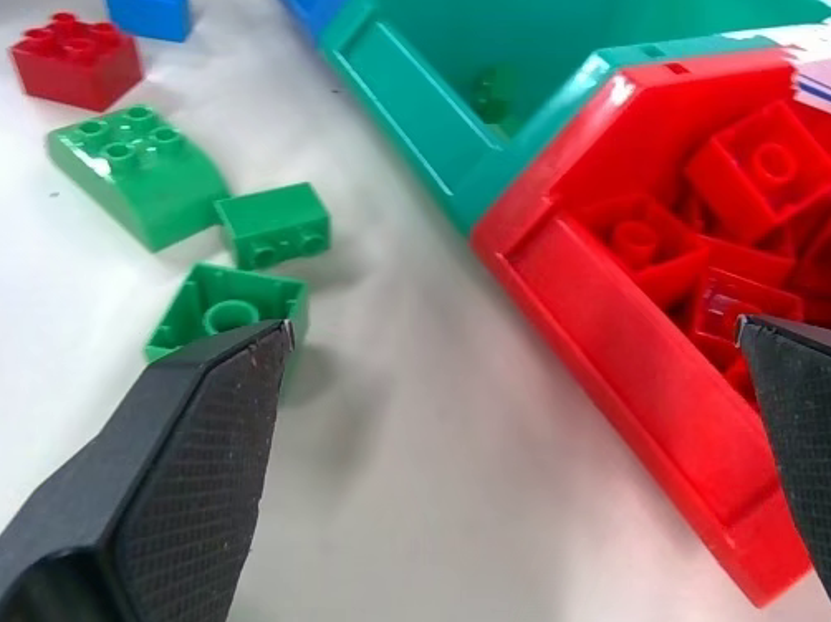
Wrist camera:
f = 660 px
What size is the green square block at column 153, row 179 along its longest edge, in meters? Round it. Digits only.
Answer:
0.05
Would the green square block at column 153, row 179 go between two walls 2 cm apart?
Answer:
No
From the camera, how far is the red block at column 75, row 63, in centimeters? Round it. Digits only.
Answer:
23
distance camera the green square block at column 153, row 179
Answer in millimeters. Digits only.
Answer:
205
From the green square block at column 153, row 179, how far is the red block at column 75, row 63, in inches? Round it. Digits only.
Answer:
3
